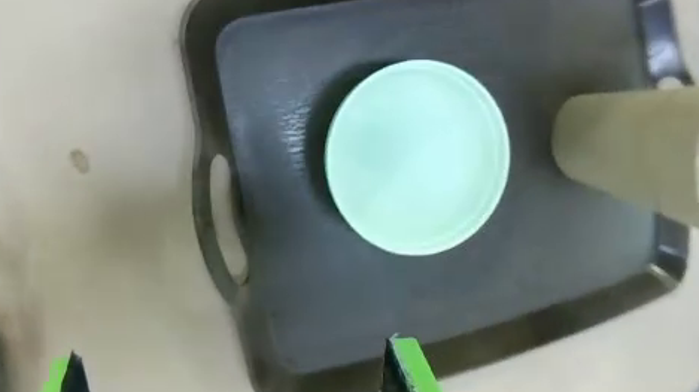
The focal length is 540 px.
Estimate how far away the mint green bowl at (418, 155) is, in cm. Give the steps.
Real size ≈ 11.3 cm
Opposite edges: (417, 60), (417, 255)
Apparent size = 255 - 60 = 195 px
Distance from the camera = focal length × real size / apparent size = 540 × 11.3 / 195 = 31.3 cm
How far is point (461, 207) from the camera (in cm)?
31.5
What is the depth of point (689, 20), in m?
0.373
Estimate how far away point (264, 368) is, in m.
0.360
